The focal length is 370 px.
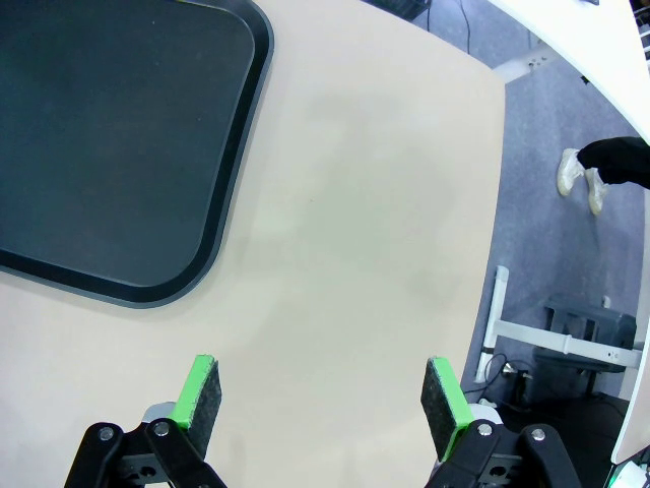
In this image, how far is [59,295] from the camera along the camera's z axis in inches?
8.93

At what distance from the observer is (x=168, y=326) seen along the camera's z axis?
0.255m

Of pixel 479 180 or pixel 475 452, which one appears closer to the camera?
pixel 475 452

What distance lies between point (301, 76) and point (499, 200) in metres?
1.287

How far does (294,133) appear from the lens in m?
0.283

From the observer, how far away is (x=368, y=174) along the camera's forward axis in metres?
0.303

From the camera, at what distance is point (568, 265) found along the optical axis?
1.501m

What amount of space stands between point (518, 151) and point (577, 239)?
0.574 metres

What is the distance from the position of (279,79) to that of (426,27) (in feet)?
4.463

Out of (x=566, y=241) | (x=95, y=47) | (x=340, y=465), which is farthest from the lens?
(x=566, y=241)

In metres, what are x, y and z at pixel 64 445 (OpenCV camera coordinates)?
(-0.223, 0.165, 0.223)

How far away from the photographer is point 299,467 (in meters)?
0.287

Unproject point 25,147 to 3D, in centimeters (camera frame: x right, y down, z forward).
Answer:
(-24.0, -8.3, 21.3)

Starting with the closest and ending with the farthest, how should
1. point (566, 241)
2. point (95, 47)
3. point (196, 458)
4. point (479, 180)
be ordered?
point (196, 458), point (95, 47), point (479, 180), point (566, 241)

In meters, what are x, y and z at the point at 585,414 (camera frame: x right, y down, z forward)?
(1.163, 0.726, 1.234)

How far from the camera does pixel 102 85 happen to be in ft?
0.760

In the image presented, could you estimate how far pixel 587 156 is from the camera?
1.309 m

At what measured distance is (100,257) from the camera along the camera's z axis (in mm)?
236

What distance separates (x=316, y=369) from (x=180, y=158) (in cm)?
19.8

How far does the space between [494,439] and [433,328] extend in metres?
0.242

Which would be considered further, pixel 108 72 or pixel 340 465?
pixel 340 465

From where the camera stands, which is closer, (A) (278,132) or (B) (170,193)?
(B) (170,193)

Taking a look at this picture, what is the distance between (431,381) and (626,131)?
2679 mm
